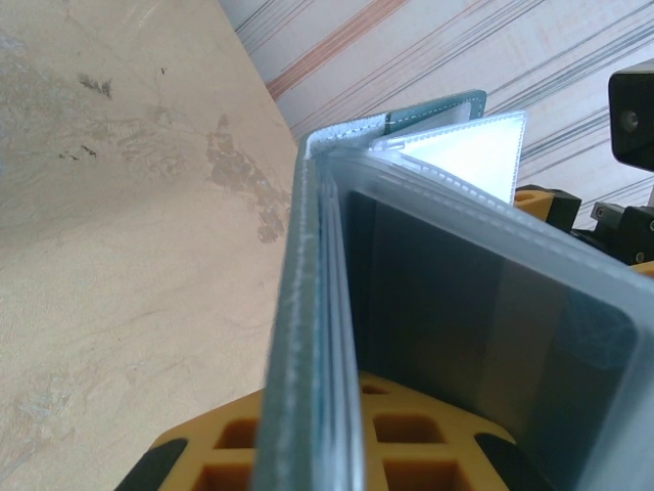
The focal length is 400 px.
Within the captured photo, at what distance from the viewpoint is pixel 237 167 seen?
0.481m

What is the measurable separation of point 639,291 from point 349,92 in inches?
25.72

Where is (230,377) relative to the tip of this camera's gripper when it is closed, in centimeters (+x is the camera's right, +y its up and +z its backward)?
(-8.2, -8.4, -25.3)

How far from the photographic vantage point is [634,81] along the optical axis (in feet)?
0.529

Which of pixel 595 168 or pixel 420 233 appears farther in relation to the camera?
pixel 595 168

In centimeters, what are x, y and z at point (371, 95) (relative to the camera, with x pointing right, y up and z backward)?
(7.9, 24.1, -65.1)

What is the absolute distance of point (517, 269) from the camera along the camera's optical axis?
7.0cm

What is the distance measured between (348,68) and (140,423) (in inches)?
22.94

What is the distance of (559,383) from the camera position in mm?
69

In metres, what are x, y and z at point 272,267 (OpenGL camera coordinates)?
(-0.058, -0.028, -0.459)

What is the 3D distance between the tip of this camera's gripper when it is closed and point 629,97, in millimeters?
176

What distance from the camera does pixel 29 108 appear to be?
0.292 metres

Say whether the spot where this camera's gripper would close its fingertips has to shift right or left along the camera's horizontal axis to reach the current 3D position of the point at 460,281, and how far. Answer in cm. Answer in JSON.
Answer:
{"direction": "right", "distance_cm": 2.6}

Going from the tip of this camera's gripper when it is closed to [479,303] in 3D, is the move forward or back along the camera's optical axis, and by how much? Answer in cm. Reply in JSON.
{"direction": "back", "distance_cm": 1.8}

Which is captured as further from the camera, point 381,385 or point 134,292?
point 134,292

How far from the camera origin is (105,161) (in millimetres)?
329

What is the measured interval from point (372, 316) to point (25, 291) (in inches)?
9.72

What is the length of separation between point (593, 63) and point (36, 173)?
65.9cm

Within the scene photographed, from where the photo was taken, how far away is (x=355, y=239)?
0.298ft

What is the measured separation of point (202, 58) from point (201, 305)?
33.7cm

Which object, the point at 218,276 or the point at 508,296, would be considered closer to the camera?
the point at 508,296

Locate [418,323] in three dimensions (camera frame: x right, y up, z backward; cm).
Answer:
(2.0, -1.7, -8.5)

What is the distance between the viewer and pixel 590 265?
64 mm

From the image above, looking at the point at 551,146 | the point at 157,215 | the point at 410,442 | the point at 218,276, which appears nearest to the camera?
the point at 410,442

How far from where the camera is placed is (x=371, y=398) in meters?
0.075

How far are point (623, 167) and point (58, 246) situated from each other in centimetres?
69.0

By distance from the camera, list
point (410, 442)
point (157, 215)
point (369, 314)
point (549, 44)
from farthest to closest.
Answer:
point (549, 44)
point (157, 215)
point (369, 314)
point (410, 442)
